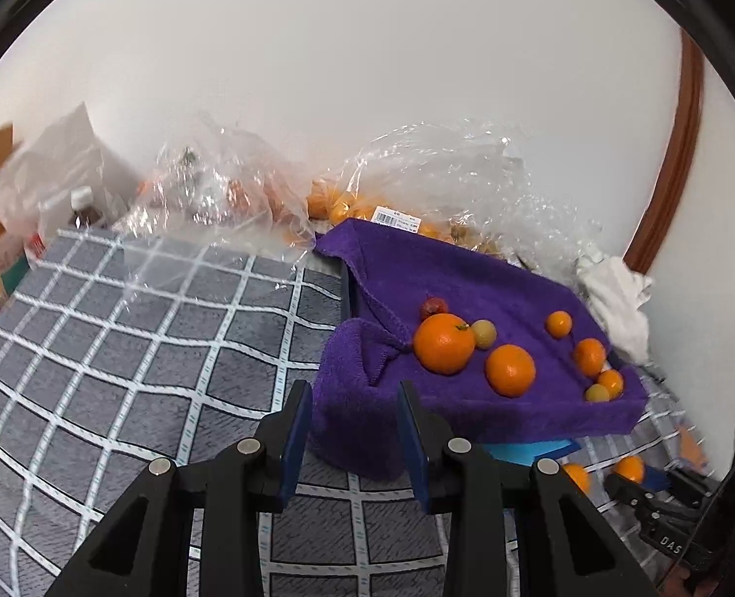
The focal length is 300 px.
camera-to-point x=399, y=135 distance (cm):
35.7
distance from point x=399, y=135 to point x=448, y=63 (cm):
15.0
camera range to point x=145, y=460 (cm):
9.6
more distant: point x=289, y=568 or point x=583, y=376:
point x=583, y=376
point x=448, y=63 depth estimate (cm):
32.9
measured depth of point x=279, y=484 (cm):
6.4
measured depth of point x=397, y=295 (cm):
26.5
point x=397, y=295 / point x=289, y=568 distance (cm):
22.2
